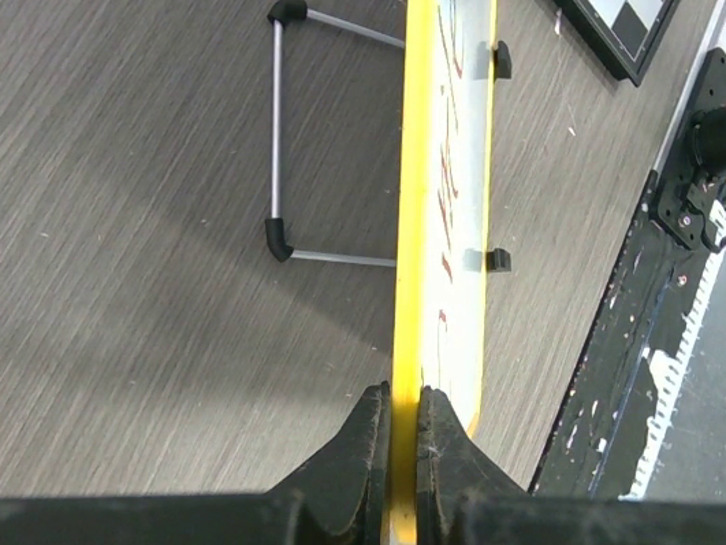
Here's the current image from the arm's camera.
Where does the board @ [432, 258] sit laterally compared with the fingertips in centimetres?
Measured sideways from the fingers, the position of the board @ [432, 258] is 0.8 centimetres to the right.
What's the range from the camera to the board @ [432, 258] in centimetres?
The image puts the board @ [432, 258] at a depth of 14.3 centimetres.
